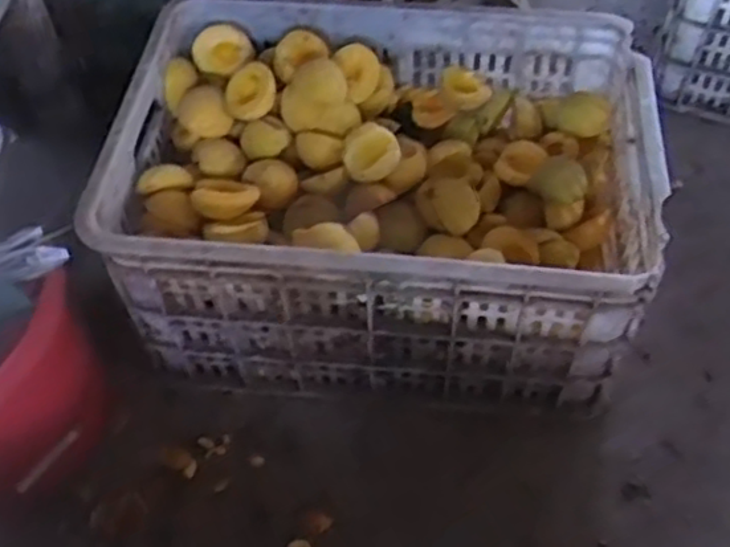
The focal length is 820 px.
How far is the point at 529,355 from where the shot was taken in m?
0.828

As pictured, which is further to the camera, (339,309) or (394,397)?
(394,397)

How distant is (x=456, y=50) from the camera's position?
36.85 inches

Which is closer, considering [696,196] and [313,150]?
[313,150]

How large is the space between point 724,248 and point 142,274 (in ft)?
2.498

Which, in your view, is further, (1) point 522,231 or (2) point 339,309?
(1) point 522,231

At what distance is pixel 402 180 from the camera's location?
2.698ft

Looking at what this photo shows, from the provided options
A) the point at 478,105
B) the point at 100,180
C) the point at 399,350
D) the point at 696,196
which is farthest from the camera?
the point at 696,196

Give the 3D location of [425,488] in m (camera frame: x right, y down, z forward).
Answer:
(0.069, 0.237, 0.935)

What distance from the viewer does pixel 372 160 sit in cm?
82.4

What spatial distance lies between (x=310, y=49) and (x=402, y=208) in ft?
0.677

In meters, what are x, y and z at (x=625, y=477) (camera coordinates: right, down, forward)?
(0.282, 0.220, 0.897)

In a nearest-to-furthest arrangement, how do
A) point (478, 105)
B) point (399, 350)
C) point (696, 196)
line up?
point (399, 350) < point (478, 105) < point (696, 196)

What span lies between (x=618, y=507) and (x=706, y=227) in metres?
0.412

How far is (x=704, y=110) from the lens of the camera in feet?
3.925

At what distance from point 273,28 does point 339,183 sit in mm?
213

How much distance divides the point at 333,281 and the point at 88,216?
0.221m

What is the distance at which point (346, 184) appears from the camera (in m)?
0.840

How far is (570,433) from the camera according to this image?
899 mm

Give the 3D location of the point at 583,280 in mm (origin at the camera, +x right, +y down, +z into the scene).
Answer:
(187, 6, 697)

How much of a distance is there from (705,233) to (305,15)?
591 millimetres

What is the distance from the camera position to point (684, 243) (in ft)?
3.415

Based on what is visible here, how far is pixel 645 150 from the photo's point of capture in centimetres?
79.5
